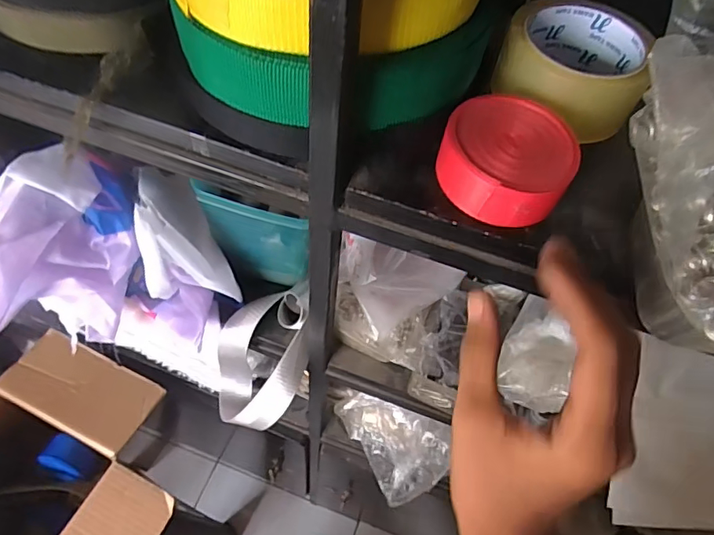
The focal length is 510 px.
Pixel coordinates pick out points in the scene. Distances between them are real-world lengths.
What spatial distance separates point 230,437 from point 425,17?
4.202 ft

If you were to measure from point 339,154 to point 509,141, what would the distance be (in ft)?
0.32

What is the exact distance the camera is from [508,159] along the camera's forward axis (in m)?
0.29

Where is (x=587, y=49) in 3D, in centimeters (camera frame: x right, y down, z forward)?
(16.7, -15.9, 36.9)

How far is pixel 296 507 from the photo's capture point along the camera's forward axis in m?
1.30

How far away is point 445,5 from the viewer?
263mm

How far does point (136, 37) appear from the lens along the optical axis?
1.116 feet

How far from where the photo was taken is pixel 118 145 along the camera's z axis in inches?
13.82

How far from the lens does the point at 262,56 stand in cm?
26.1

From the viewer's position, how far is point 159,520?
63.8 centimetres

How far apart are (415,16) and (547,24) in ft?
0.51

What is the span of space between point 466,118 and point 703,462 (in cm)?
30.9

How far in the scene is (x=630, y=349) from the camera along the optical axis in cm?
22.9

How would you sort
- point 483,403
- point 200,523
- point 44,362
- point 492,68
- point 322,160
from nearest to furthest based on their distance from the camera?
point 483,403, point 322,160, point 492,68, point 44,362, point 200,523

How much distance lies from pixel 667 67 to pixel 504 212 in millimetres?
100

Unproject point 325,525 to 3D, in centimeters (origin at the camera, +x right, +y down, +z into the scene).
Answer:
(-8.0, 64.6, 127.1)

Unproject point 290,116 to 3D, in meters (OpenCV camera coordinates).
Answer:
(-0.036, -0.082, 0.275)

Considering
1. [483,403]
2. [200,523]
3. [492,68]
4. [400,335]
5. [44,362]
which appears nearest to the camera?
[483,403]

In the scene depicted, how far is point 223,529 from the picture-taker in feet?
4.12

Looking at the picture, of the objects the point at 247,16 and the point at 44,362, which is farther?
the point at 44,362

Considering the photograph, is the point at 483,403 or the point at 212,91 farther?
the point at 212,91

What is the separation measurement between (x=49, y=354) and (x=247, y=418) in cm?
39.2
